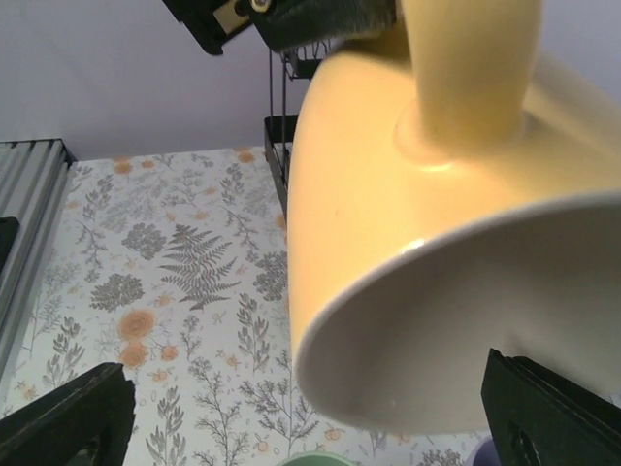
The 3D distance between point (383, 180) and point (404, 380) comes to 5 cm.
For point (383, 180) versus point (404, 380), the deeper object is point (404, 380).
Seen from the camera, point (581, 382) lies at a depth of 9 cm.
Taking depth into account, point (494, 388) and point (581, 382) are 2 cm apart.
Depth-wise, of point (494, 388) and point (15, 267), the nearer is point (494, 388).
The vector from point (15, 267) to point (134, 217) has a length of 16 cm.
Seen from the camera, point (170, 444) lies at a depth of 39 cm.
